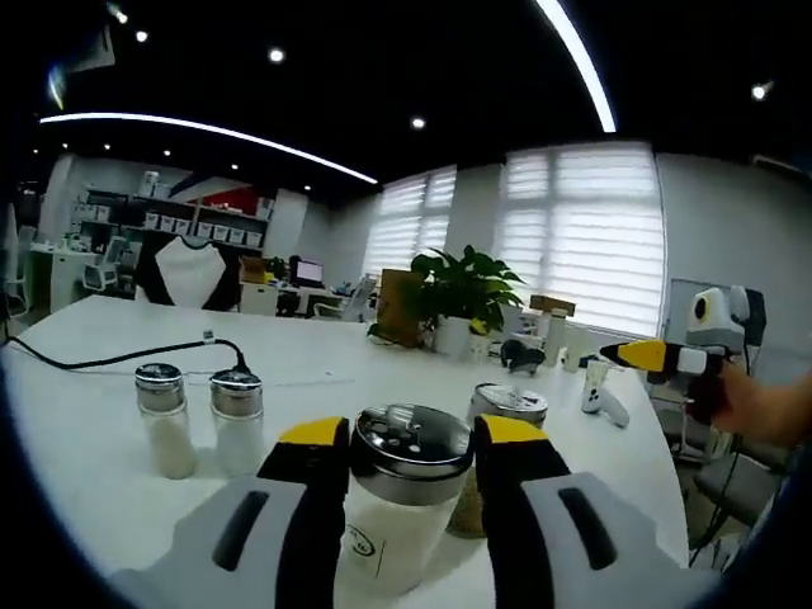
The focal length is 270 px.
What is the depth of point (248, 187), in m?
4.025
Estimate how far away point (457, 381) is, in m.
0.583
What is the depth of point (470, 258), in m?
0.870
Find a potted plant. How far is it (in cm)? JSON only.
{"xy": [463, 291], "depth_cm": 80.5}
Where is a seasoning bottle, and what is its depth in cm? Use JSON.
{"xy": [235, 390], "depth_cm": 15.3}
